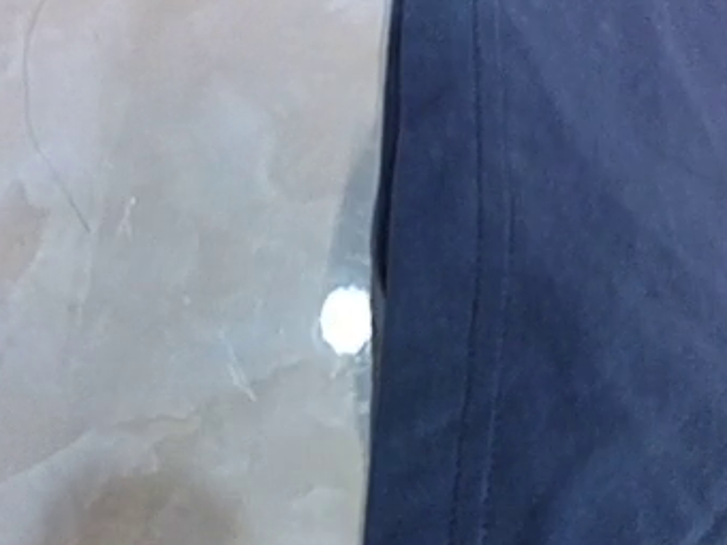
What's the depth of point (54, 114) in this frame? Its depth is about 14.2 centimeters.
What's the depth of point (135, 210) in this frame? Its depth is about 14.0 centimeters.
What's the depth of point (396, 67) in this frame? Its depth is about 15.6 centimeters.
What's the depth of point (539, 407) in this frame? Its depth is about 14.3 centimeters.
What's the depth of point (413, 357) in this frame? Its depth is about 14.1 centimeters.
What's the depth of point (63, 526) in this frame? Its depth is about 12.4 centimeters.
